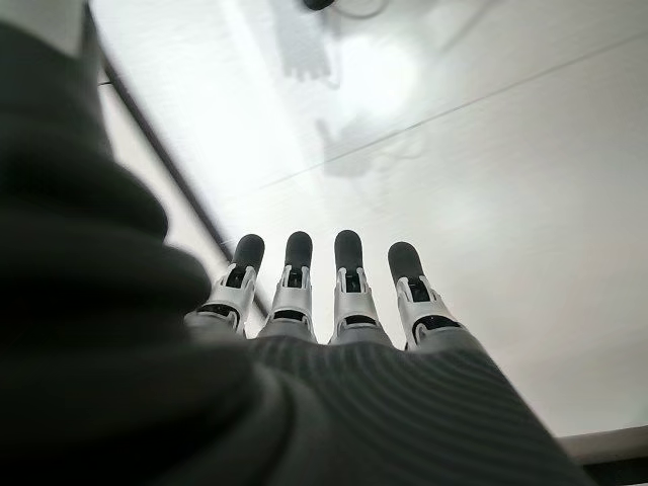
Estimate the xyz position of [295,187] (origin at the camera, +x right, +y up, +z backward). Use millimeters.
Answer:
(-8, 129, -666)

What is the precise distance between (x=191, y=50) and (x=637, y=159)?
2.676 ft

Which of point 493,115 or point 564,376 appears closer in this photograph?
point 493,115

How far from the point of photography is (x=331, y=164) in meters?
0.624

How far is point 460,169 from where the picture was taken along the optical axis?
22.72 inches

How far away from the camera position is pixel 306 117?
0.584 meters

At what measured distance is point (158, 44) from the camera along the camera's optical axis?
0.553 m

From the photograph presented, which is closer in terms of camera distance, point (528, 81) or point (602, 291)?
point (528, 81)

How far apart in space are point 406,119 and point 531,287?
1.572ft

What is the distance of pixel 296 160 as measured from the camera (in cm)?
63.3

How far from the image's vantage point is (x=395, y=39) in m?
0.490

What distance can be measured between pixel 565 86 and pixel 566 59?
4.1 centimetres

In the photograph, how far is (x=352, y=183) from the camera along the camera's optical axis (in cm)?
63.8

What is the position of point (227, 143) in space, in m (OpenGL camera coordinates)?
(-0.151, 0.217, -0.636)

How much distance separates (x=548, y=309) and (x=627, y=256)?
0.184 m

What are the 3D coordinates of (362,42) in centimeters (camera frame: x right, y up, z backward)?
(10.7, 34.0, -50.1)

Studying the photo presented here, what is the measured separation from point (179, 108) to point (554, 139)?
70.0 cm

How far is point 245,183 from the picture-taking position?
26.72 inches

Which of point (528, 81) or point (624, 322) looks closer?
point (528, 81)

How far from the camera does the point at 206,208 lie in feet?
2.329

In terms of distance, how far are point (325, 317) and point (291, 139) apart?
0.502 m
